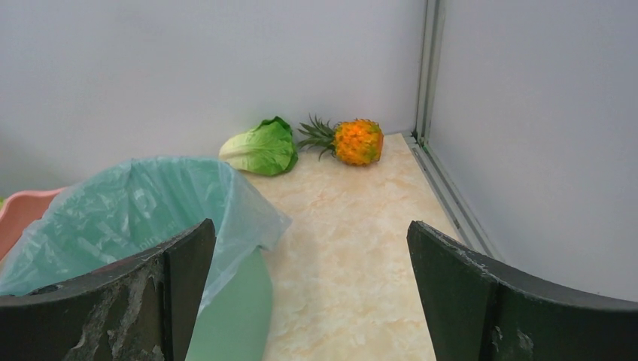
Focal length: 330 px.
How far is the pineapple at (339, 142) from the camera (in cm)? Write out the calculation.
Physical span ~ 7.9 cm
Opposite edges: (339, 159), (341, 123)
Span in the image = sqrt((341 - 339)**2 + (159 - 123)**2) = 36 px
Depth = focal length * physical span / span in the image = 330 * 7.9 / 36 = 72.4 cm
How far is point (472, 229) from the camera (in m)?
0.624
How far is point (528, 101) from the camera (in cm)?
44.9
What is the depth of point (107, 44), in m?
0.602
